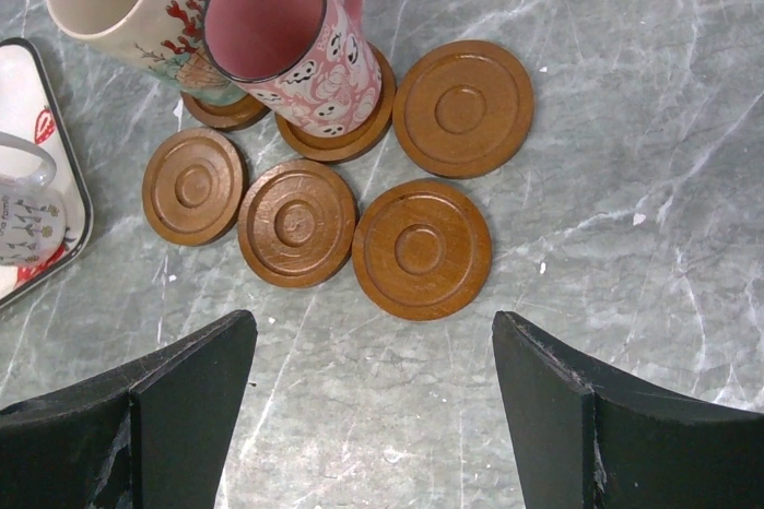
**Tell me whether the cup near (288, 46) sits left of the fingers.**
yes

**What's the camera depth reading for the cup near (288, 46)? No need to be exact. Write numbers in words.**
three hundred sixty-one millimetres

